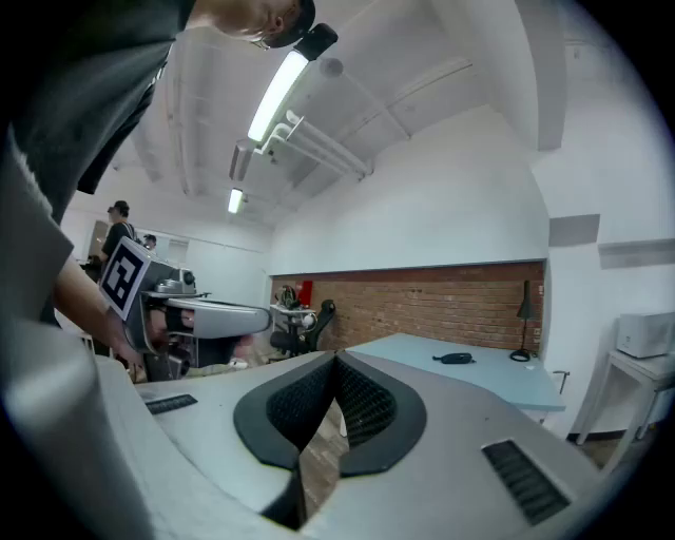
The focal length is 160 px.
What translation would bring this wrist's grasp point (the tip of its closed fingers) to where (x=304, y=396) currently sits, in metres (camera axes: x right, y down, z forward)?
(-0.012, 0.015, -0.032)

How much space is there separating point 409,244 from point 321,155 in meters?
1.602

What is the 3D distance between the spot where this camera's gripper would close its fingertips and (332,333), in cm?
237.5

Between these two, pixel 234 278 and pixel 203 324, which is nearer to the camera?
pixel 203 324

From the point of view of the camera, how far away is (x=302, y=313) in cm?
228.0

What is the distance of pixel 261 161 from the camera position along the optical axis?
2.070m

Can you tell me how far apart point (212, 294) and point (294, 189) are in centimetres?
329.2

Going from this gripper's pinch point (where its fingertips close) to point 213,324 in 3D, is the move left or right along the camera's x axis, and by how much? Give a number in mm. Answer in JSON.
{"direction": "left", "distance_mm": 107}

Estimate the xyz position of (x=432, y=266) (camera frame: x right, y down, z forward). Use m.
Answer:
(0.824, -0.055, 1.267)

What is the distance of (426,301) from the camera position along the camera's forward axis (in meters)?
1.376

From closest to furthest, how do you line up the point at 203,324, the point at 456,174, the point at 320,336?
the point at 203,324 → the point at 456,174 → the point at 320,336

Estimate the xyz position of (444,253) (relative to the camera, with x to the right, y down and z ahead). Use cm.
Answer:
(88.8, -15.8, 118.4)

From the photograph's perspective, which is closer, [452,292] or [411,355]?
[411,355]

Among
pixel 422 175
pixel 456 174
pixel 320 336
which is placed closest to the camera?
pixel 456 174

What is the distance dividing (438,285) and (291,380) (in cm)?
155.6

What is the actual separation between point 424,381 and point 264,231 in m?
4.738

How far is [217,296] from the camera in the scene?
3.542 meters

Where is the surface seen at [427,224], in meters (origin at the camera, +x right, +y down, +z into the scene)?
(0.819, -0.443, 1.315)

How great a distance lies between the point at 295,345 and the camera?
1.752 meters

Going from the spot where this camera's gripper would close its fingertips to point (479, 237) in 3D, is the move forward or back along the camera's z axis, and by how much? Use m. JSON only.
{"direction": "forward", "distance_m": 0.870}

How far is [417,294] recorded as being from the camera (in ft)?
4.786

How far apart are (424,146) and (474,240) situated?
118.9 cm

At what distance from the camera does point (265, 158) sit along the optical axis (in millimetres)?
2010

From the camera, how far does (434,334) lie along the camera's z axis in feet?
4.174

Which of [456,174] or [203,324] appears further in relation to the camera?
[456,174]

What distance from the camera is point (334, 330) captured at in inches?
90.24

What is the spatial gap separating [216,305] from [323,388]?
0.118 m
